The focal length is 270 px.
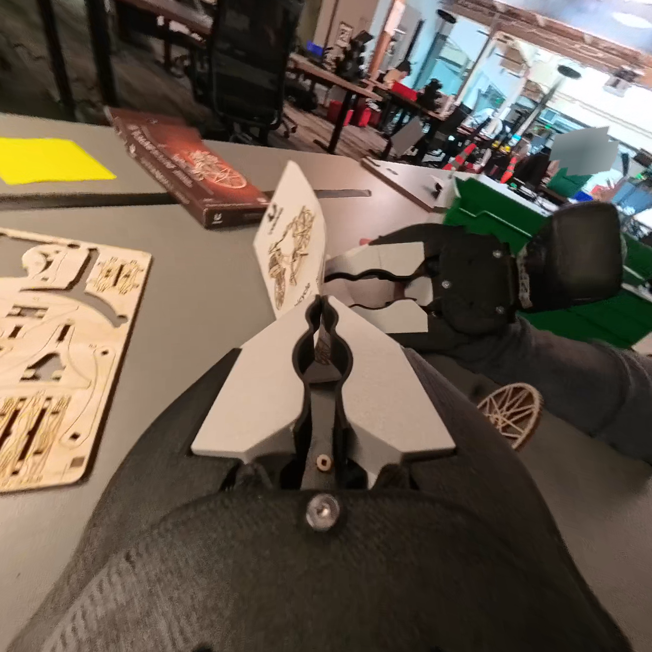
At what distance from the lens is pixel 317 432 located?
0.567 ft

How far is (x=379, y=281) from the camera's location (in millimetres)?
325

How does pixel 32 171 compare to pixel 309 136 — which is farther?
pixel 309 136

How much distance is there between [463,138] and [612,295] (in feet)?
18.961

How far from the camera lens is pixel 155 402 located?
0.492 feet

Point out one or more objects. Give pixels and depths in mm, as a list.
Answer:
- wooden parts sheet (53, 352): 146 mm
- grey table (197, 282): 221 mm
- white instruction booklet (294, 243): 170 mm
- wooden spoked wheel (508, 413): 173 mm
- brown kit box (190, 176): 290 mm
- yellow sheet (46, 162): 252 mm

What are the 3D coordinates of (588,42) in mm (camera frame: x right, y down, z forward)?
(4128, -4454, 4299)

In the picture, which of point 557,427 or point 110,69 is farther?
point 110,69

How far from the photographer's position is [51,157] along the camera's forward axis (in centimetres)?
25.9

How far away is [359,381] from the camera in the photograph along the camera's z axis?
0.083m

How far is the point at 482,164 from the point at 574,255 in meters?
6.051

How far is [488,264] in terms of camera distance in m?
0.198

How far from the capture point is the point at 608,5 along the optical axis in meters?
3.782

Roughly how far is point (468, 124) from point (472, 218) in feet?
20.306

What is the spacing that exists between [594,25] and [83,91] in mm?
6486

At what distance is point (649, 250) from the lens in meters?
0.672

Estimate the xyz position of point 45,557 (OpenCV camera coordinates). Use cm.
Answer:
(-10.4, 8.6, 10.2)
